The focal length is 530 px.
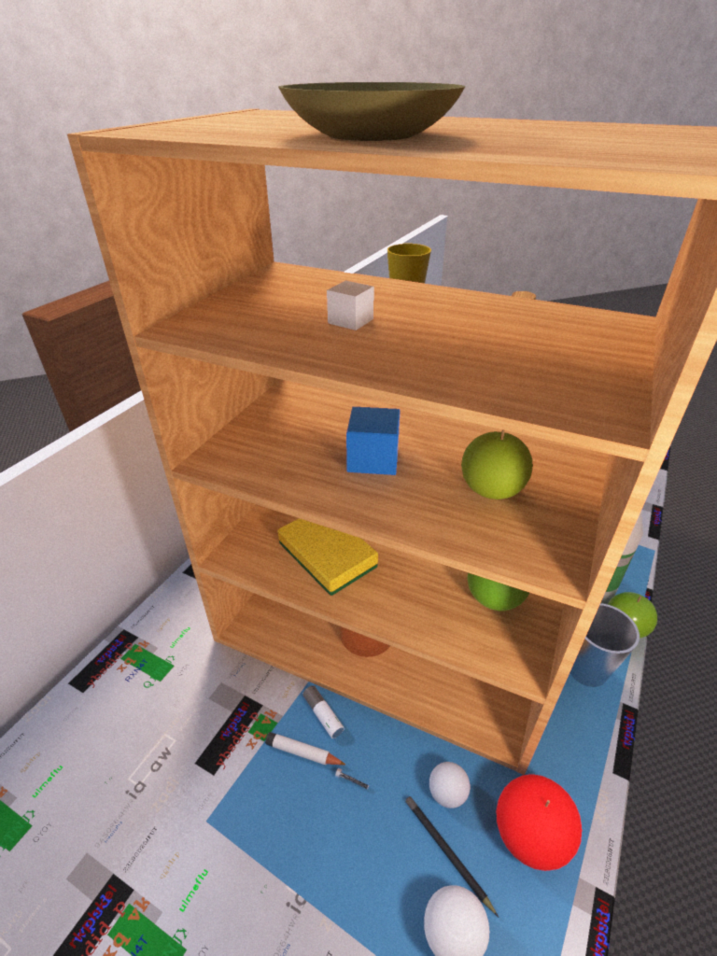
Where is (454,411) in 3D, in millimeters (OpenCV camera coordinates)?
(65, -46, 365)

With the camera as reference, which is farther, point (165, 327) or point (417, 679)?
point (417, 679)

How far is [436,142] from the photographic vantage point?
0.331m

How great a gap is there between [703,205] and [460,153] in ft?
0.699

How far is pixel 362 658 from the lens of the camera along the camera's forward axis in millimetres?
702

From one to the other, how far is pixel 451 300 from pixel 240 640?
1.672ft

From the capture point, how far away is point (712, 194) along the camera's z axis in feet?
0.796

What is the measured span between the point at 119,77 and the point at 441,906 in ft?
8.859

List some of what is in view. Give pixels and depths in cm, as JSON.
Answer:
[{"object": "bowl", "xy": [372, 107], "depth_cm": 30.4}, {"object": "block", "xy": [372, 440], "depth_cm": 51.3}]

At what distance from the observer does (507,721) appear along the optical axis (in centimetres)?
63.6

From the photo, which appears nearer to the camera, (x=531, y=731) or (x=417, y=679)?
(x=531, y=731)

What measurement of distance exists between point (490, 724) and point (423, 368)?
45.1 cm

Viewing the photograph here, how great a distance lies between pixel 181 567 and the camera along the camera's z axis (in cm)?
84.0

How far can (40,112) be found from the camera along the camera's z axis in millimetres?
2052

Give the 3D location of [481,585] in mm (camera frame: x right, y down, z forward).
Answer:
(128, 112, 556)

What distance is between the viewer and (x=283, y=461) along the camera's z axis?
55.7cm

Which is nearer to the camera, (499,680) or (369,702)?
(499,680)

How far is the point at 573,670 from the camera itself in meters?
0.682
